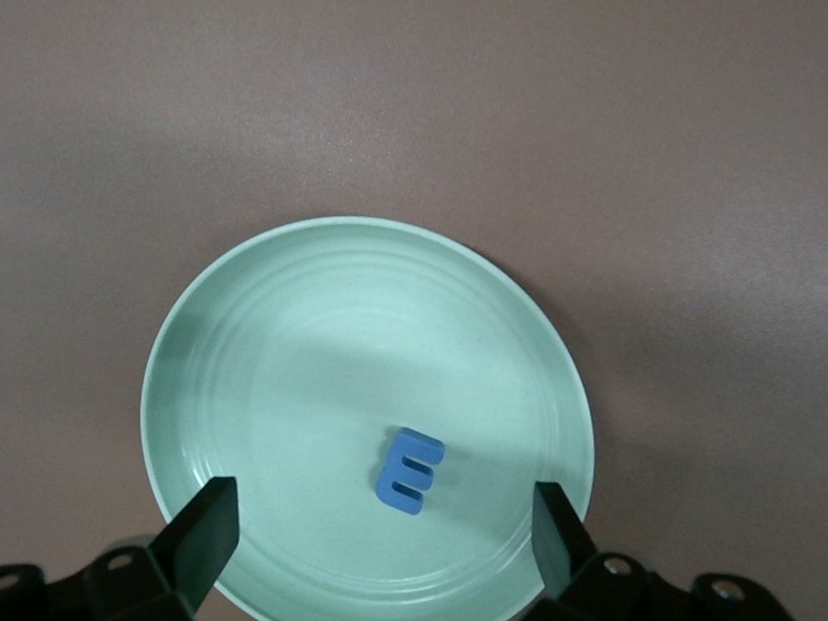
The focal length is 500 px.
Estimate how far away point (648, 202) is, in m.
0.207
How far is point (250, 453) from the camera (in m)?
0.247
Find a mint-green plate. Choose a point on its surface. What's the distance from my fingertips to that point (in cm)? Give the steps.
Where the fingertips would meet: pixel (386, 505), depth: about 16.4 cm
Mint-green plate: pixel (334, 333), depth: about 23.2 cm
Ahead = object depth - fingertip depth = 23.2 - 16.4 = 6.8 cm
Right of the fingertips: about -2.8 cm
Down from the fingertips: about -5.4 cm
Straight-line distance = sqrt(ahead^2 + right^2 + down^2) = sqrt(6.8^2 + (-2.8)^2 + (-5.4)^2) = 9.1 cm
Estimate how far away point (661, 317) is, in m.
0.214
